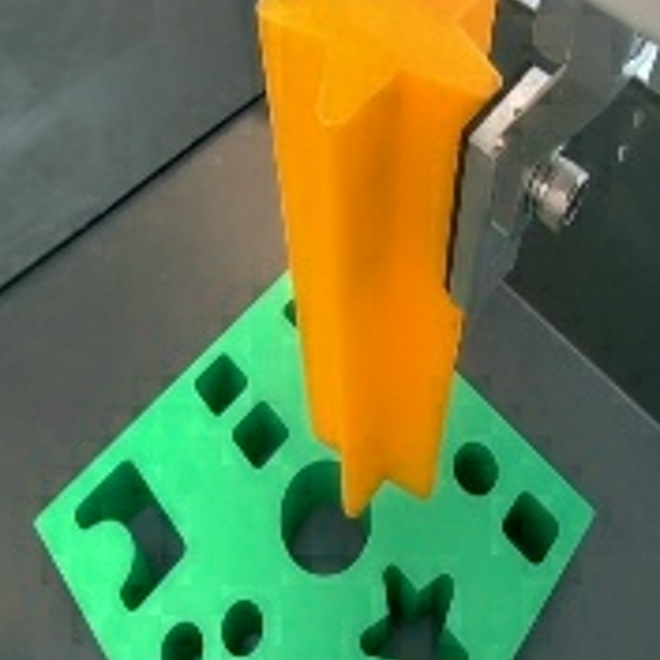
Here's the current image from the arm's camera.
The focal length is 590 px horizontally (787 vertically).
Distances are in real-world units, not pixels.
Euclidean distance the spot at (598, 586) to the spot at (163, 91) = 18.0 inches
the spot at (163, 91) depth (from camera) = 20.9 inches
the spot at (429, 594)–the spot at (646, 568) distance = 5.9 inches
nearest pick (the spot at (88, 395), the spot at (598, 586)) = the spot at (598, 586)
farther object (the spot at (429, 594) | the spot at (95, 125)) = the spot at (95, 125)
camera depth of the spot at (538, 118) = 3.9 inches
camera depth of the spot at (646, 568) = 14.3 inches
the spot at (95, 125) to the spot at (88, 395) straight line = 7.2 inches
